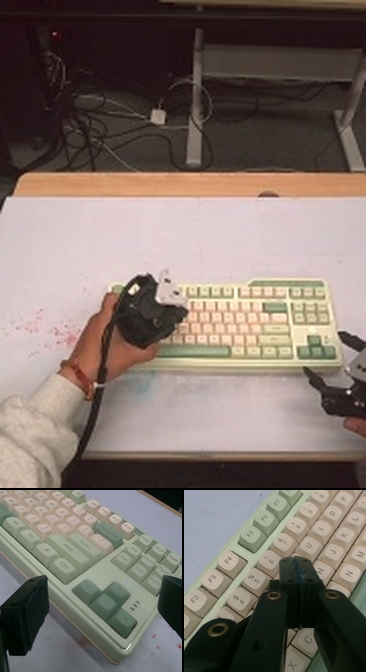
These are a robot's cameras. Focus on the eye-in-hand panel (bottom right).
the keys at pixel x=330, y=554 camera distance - 5.1 inches
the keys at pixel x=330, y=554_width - 0.6 inches
